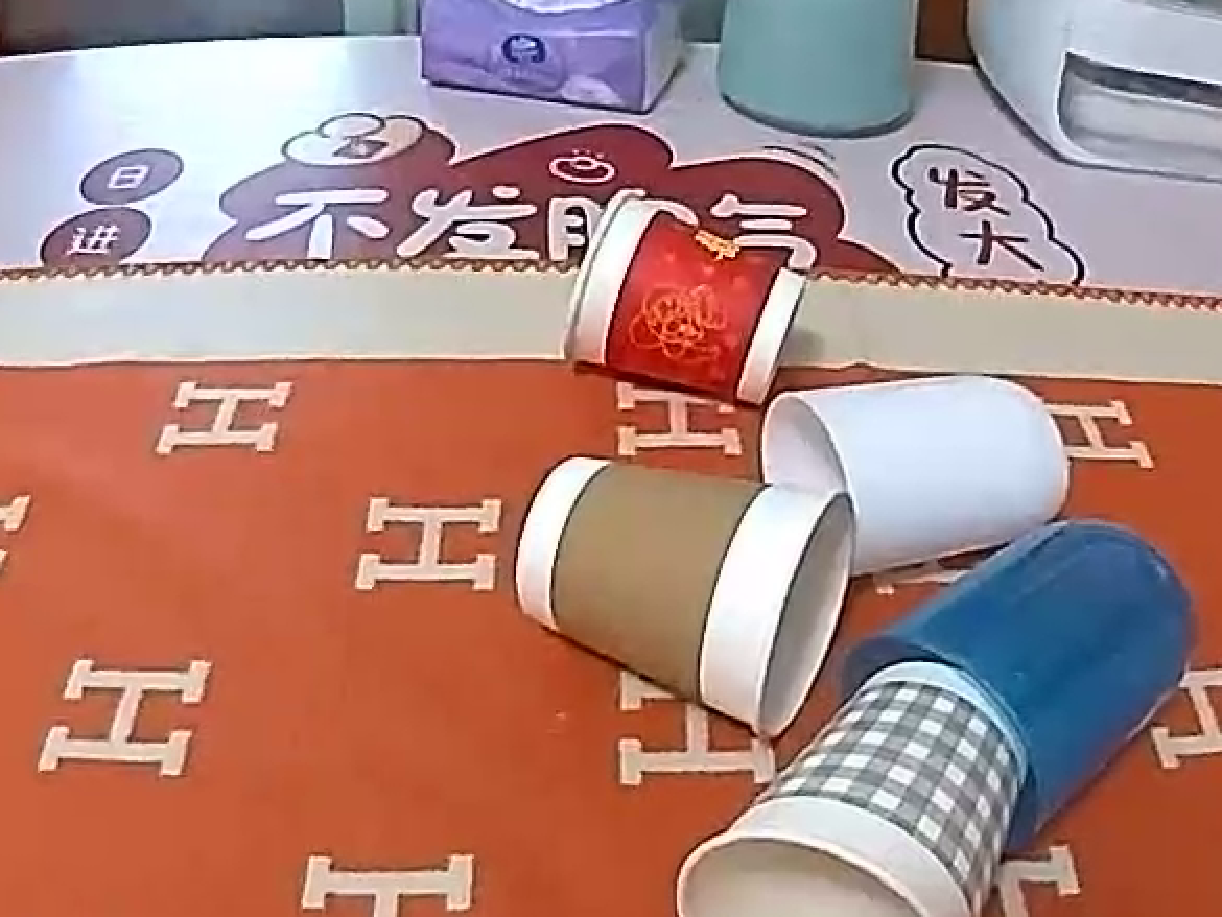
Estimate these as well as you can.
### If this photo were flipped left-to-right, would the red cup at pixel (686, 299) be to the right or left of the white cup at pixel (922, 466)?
right

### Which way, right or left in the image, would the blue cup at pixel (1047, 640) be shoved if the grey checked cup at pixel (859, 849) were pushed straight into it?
right

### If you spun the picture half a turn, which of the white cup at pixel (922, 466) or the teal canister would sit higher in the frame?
the white cup

